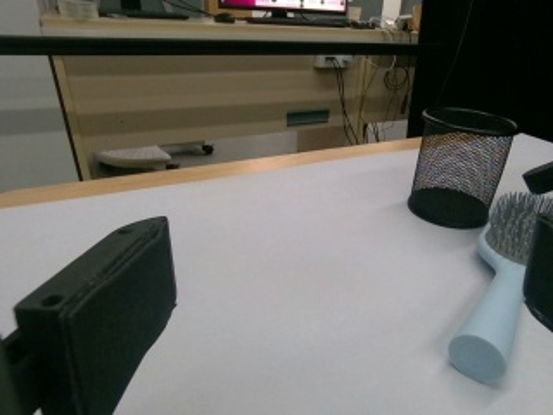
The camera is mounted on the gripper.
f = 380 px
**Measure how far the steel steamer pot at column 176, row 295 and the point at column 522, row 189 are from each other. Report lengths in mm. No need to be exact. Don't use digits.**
Not in this picture.

**Find the brush handle and give the pixel.**
column 489, row 322

**Need the closer of the point at column 7, row 315 and the point at column 106, row 111 to the camera.**
The point at column 7, row 315.

**Estimate the camera's range to the point at column 263, row 140. Report lengths in mm. No need to be exact. Don't use digits.**
Two thousand three hundred fifty millimetres.

